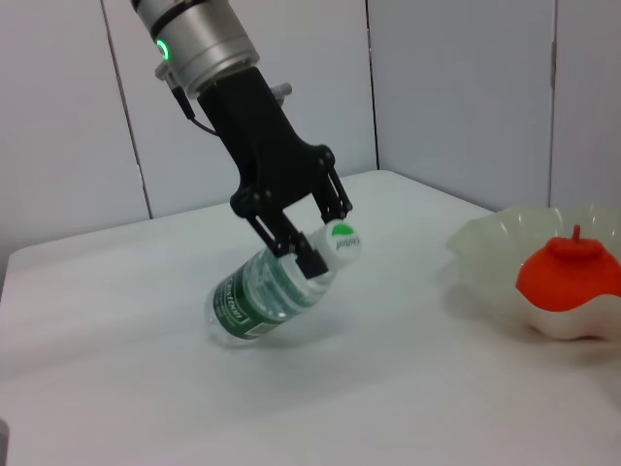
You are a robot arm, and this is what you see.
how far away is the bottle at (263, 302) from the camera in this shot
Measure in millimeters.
460
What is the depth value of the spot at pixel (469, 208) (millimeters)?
807
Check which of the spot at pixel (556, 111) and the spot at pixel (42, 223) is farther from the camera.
spot at pixel (42, 223)
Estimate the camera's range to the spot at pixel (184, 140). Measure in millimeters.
889
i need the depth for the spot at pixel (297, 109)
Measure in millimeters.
957
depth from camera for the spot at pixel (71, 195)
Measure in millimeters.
847
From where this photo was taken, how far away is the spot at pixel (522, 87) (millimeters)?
687
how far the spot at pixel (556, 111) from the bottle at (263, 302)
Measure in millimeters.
406
